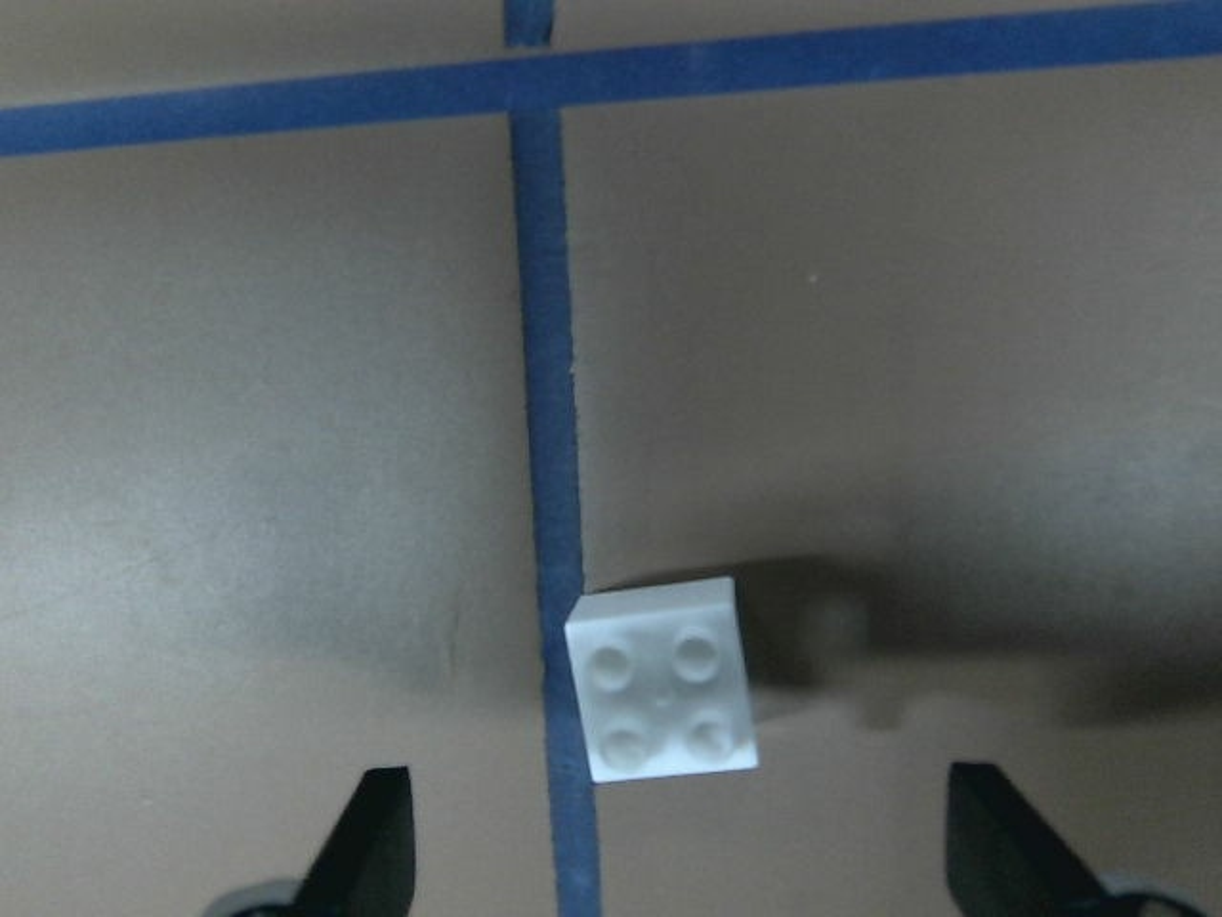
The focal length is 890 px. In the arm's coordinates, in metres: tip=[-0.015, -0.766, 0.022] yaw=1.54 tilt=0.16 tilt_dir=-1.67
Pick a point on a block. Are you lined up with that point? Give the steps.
Block: pixel (655, 654)
Going straight down, the gripper lands at: (686, 767)
Offset right in the image ≈ -0.006 m
Offset up in the image ≈ 0.021 m
Image right, in the arm's axes = (cos(yaw), sin(yaw)) = (cos(1.54), sin(1.54)) = (0.031, 1.000)
Image up, in the arm's axes = (-sin(yaw), cos(yaw)) = (-1.000, 0.031)
Move = offset right * image right + offset up * image up = -0.006 * (0.031, 1.000) + 0.021 * (-1.000, 0.031) = (-0.021, -0.005) m
Target = tip + move = (-0.015, -0.766) + (-0.021, -0.005) = (-0.036, -0.771) m
Distance to move = sqrt((-0.021)^2 + (-0.005)^2) = 0.022 m
Lined up (within 0.02 m)? 0.022 >= 0.02, so no
